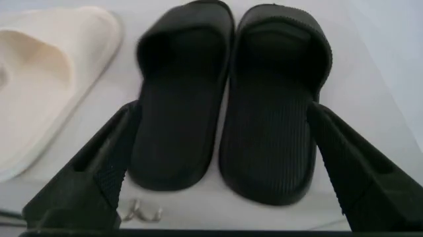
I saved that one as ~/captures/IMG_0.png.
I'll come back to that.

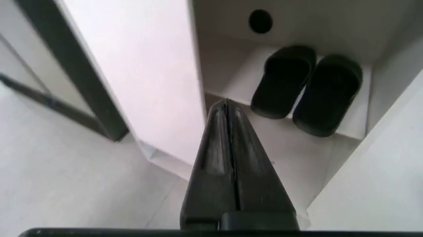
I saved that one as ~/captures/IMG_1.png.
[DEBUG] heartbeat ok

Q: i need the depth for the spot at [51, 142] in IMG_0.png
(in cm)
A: 27.6 centimetres
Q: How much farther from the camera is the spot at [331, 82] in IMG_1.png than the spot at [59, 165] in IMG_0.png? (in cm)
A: 14.7 centimetres
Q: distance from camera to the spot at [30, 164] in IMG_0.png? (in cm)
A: 26.6 centimetres
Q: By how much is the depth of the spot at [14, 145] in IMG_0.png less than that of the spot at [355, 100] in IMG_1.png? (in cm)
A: 12.0 centimetres
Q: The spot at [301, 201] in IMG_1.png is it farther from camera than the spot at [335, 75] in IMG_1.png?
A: yep
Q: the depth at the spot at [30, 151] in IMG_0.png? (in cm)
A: 26.0 centimetres
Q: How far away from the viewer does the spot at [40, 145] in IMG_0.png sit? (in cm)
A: 26.6 centimetres
